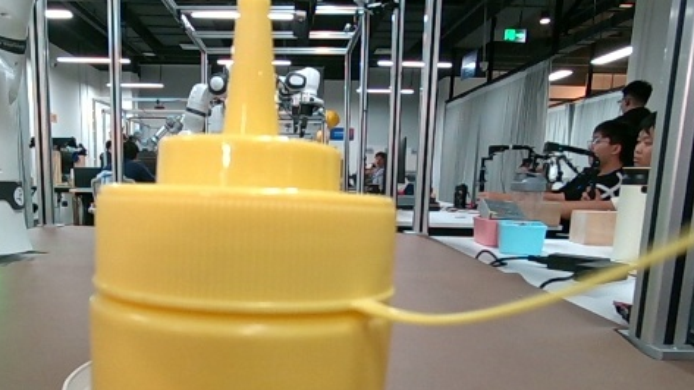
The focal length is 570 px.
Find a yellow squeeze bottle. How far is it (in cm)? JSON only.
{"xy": [238, 365], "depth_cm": 8.9}
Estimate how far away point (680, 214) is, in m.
0.549
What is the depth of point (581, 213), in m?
1.638
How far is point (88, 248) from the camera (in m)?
1.280
